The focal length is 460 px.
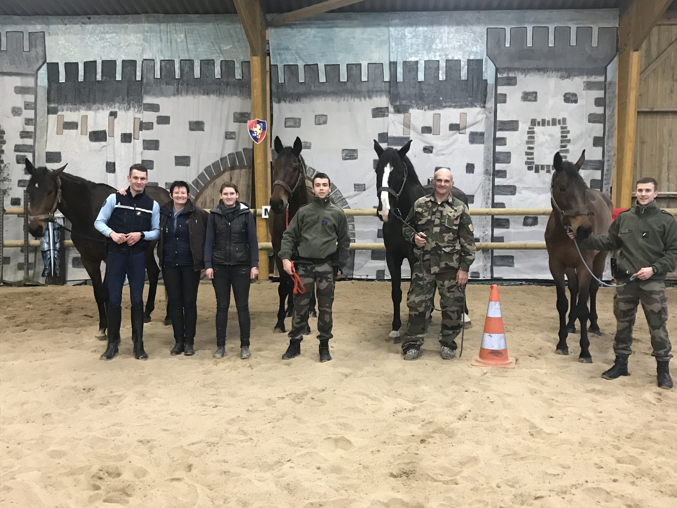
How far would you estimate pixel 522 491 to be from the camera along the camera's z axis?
2125 mm

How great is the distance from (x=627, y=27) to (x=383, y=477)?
8202 millimetres

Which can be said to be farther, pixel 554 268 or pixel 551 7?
pixel 551 7

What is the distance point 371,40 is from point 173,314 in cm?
592

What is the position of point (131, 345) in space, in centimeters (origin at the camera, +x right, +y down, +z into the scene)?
(-200, 88, 445)

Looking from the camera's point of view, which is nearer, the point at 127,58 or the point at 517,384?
the point at 517,384

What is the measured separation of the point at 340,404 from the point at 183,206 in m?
2.29

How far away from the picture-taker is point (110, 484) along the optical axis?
2.21m

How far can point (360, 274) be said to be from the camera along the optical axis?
8.10 metres

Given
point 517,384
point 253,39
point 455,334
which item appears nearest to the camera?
point 517,384

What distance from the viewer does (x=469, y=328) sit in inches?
201

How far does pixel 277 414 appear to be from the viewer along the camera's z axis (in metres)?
3.00

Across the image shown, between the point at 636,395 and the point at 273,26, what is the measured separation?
745cm

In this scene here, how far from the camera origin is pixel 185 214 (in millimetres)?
4141

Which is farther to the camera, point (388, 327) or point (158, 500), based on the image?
point (388, 327)

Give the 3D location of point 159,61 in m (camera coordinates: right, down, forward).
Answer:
(-3.10, -3.32, 7.96)

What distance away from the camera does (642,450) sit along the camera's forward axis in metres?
2.50

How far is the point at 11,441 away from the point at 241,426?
128 cm

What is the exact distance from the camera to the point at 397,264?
4684 mm

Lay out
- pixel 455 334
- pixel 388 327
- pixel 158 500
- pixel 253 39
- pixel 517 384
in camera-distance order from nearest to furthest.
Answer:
pixel 158 500 → pixel 517 384 → pixel 455 334 → pixel 388 327 → pixel 253 39

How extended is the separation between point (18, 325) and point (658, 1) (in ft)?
30.7

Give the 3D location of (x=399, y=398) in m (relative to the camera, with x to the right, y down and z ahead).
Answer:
(0.43, 1.01, 3.23)

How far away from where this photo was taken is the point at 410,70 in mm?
7816
